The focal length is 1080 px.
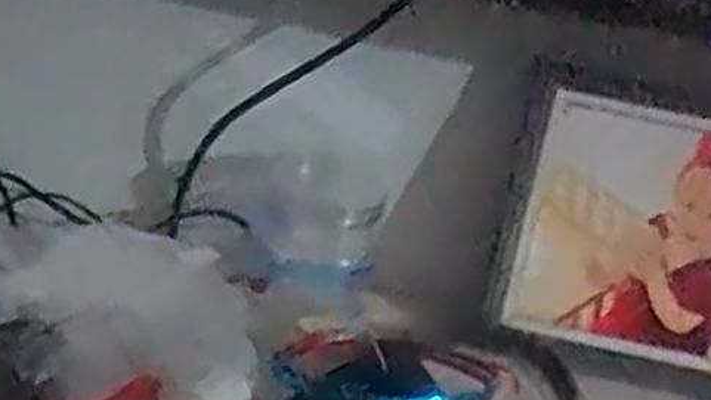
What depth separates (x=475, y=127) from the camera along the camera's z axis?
0.663 metres

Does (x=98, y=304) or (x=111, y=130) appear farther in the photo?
(x=111, y=130)

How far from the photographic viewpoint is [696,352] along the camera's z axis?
667 mm

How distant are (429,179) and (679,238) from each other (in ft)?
0.512

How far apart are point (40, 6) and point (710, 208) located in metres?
0.484

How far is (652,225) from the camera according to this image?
661 millimetres

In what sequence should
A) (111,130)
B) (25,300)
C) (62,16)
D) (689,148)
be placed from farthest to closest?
(111,130) > (62,16) > (689,148) > (25,300)

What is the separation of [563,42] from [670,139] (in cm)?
8.9

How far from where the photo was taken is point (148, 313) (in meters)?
0.573

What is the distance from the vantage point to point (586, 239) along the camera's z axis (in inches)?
26.13

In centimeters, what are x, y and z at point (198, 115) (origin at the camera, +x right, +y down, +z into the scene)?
(-10.0, -5.3, 69.1)

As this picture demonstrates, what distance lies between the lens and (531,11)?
0.624 m

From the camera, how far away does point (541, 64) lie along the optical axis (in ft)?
2.102

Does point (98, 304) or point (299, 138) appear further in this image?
point (299, 138)

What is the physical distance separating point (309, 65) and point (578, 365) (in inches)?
9.72

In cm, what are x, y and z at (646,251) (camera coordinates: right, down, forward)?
(17.8, 3.2, 66.4)

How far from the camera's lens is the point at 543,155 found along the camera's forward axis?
657 millimetres

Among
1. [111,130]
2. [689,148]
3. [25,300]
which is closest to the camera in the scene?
[25,300]

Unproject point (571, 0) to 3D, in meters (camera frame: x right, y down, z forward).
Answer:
(0.122, -0.112, 0.621)

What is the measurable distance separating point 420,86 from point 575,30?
0.095 meters

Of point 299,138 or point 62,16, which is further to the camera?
point 62,16

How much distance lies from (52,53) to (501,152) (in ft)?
1.261

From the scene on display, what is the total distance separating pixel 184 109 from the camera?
0.695m
